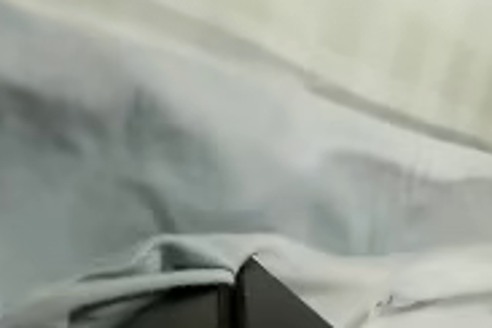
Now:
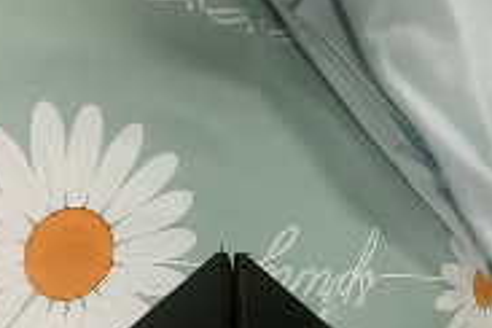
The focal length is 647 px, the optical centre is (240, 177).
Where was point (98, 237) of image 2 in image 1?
out of view
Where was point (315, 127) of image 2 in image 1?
out of view
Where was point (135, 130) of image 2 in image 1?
out of view
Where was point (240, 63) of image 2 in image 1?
out of view
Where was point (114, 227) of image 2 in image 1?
out of view
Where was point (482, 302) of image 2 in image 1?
out of view
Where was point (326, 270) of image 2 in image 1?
out of view
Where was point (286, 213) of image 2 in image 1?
out of view
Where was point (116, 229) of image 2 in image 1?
out of view
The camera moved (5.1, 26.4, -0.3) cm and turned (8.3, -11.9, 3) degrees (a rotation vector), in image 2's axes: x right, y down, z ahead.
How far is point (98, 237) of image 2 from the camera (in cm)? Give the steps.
Match in image 1: out of view, so can't triangulate
Estimated depth ~ 26.5 cm
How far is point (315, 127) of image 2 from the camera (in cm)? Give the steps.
Match in image 1: out of view, so can't triangulate
Estimated depth ~ 33.4 cm
